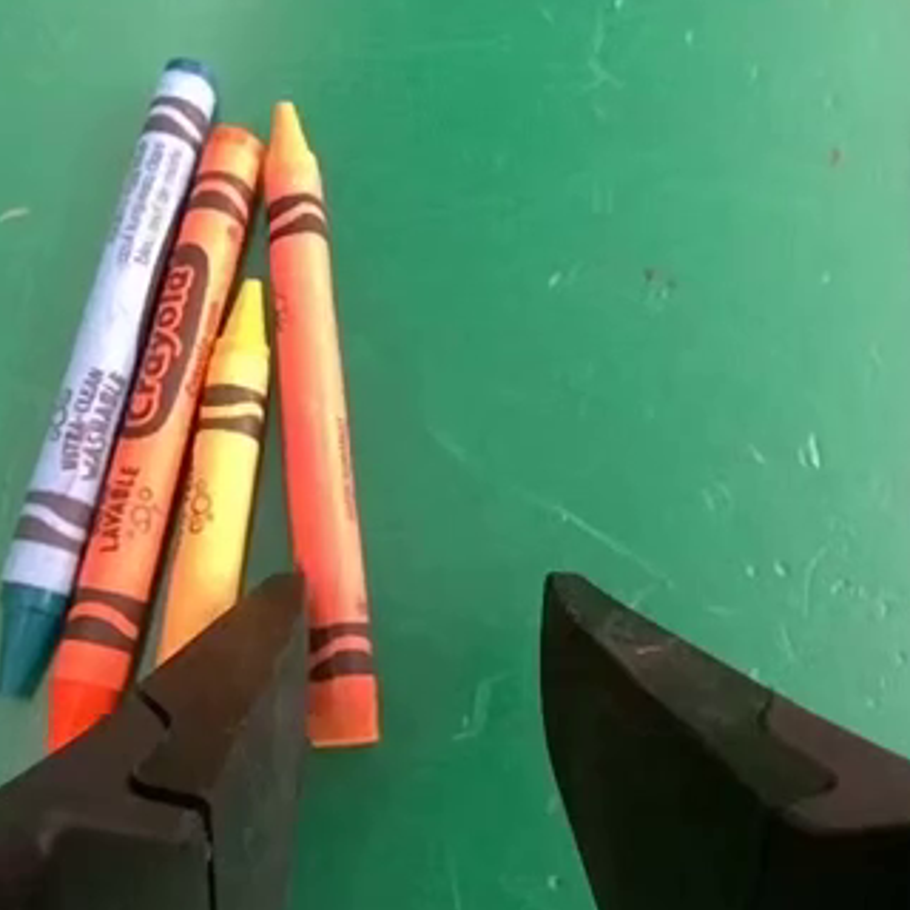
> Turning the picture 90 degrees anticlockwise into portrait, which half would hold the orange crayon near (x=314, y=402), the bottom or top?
bottom
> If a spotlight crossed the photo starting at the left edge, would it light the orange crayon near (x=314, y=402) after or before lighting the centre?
before
